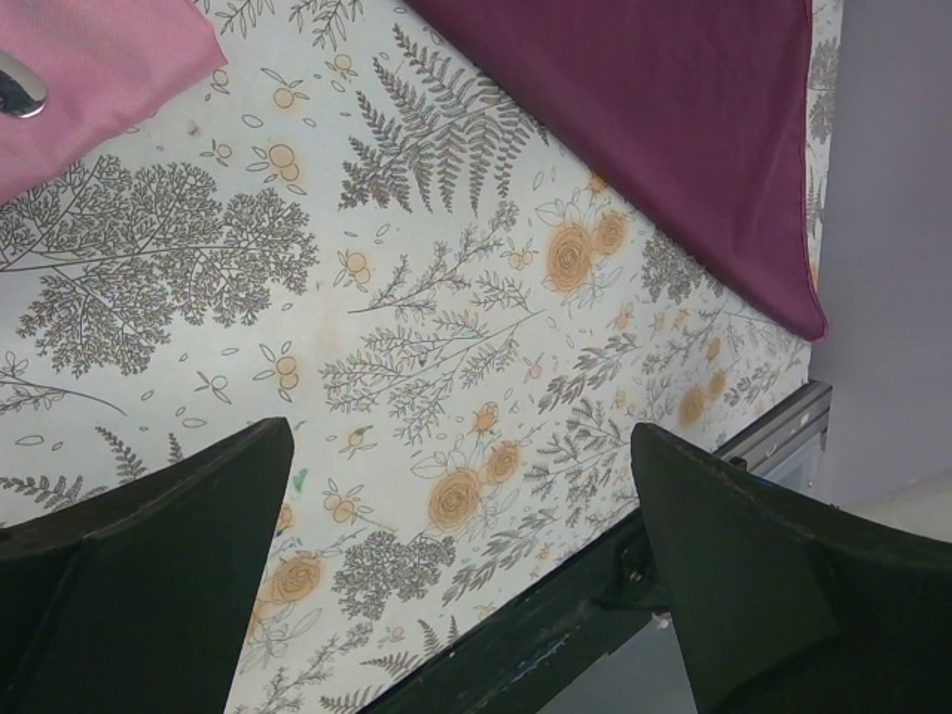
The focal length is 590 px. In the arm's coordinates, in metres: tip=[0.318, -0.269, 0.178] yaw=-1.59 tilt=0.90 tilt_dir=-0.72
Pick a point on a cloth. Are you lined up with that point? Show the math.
Cloth: at (110, 58)
Spot straight below the gripper: (247, 339)
Gap right in the picture: about -0.044 m
Gap up in the picture: about 0.108 m
Picture right, in the arm's axes = (cos(yaw), sin(yaw)) = (cos(-1.59), sin(-1.59)) = (-0.019, -1.000)
Picture up, in the arm's axes = (-sin(yaw), cos(yaw)) = (1.000, -0.019)
Move = gap right * picture right + gap up * picture up = -0.044 * (-0.019, -1.000) + 0.108 * (1.000, -0.019) = (0.109, 0.042) m
Goal = tip + move = (0.318, -0.269) + (0.109, 0.042) = (0.427, -0.227) m
Length of the move = sqrt(0.109^2 + 0.042^2) = 0.117 m
Lined up (within 0.02 m)? 0.117 >= 0.02, so no
